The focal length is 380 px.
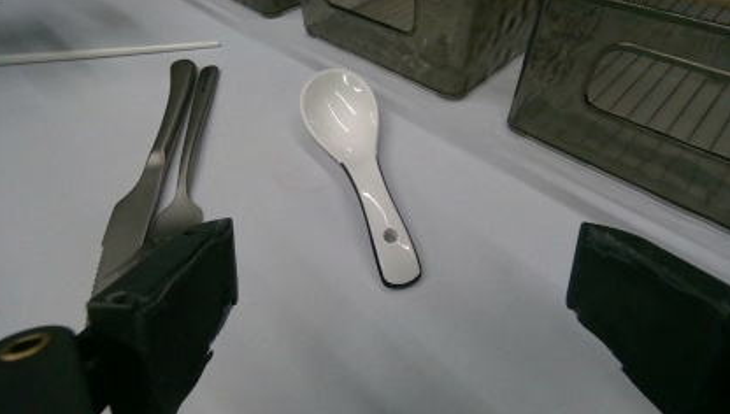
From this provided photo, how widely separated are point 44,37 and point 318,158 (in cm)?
30.0

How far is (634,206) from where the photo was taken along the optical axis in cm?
17.7

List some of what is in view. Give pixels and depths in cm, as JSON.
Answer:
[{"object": "white ceramic spoon", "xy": [343, 109], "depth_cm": 21.5}, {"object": "metal fork", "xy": [188, 162], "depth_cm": 20.8}]

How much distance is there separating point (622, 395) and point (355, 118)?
0.170 meters

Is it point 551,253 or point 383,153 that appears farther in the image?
point 383,153

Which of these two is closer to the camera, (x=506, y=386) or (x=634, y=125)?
(x=506, y=386)

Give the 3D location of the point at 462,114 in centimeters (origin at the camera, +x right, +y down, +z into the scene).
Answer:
(5.8, -5.4, 22.6)

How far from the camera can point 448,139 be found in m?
0.213

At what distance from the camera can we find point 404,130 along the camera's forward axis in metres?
0.219

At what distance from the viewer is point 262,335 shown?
0.478 feet

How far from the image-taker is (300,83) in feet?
0.842

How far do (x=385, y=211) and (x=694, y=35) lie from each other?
0.133 metres

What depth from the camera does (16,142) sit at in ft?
0.761

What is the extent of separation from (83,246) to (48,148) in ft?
0.307

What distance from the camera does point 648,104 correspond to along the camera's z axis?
0.224 m

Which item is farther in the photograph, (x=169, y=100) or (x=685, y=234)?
(x=169, y=100)

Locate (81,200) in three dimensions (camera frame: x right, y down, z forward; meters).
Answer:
(-0.148, -0.003, 0.197)

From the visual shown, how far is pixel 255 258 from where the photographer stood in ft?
0.552
